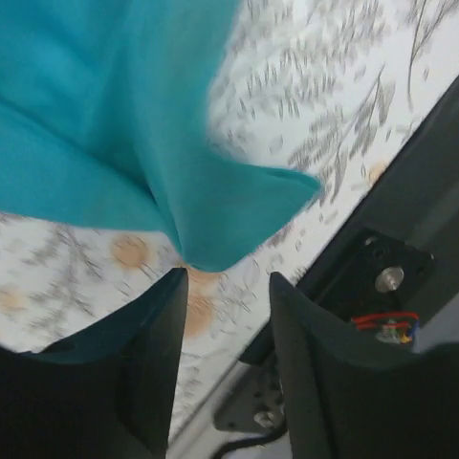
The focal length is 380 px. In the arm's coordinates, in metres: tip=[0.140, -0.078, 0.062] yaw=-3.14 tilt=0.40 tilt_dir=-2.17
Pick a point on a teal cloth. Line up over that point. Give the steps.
Teal cloth: pixel (69, 102)
Going straight down, the gripper lands at: (206, 224)
Error right in the image ≈ -0.052 m
Error up in the image ≈ 0.061 m
Image right, in the arm's axes = (cos(yaw), sin(yaw)) = (cos(-3.14), sin(-3.14)) = (-1.000, -0.002)
Image up, in the arm's axes = (-sin(yaw), cos(yaw)) = (0.002, -1.000)
Move = error right * image right + error up * image up = -0.052 * (-1.000, -0.002) + 0.061 * (0.002, -1.000) = (0.052, -0.061) m
New position = tip + move = (0.140, -0.078) + (0.052, -0.061) = (0.192, -0.139) m
Length of the move = sqrt(0.052^2 + (-0.061)^2) = 0.080 m
Lined up before the move (within 0.02 m)? 0.080 >= 0.02, so no
